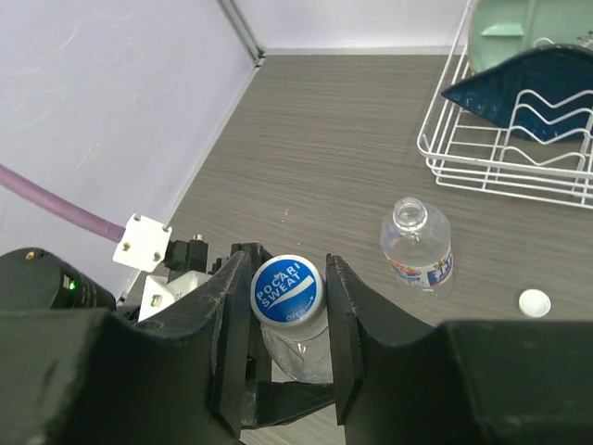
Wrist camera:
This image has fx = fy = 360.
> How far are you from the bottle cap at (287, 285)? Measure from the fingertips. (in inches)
0.7 in
